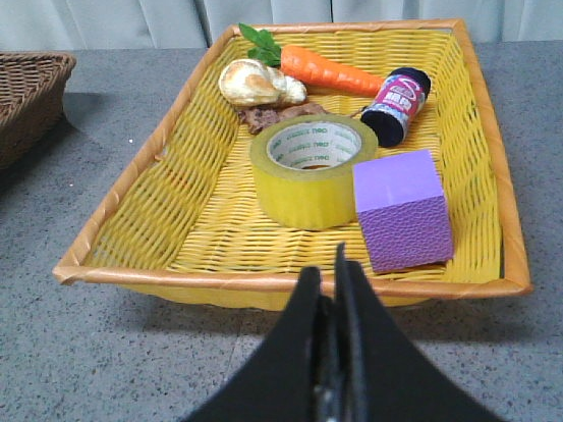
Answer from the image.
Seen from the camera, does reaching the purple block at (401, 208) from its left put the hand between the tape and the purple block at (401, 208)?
Yes

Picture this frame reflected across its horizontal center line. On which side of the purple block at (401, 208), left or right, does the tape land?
Left

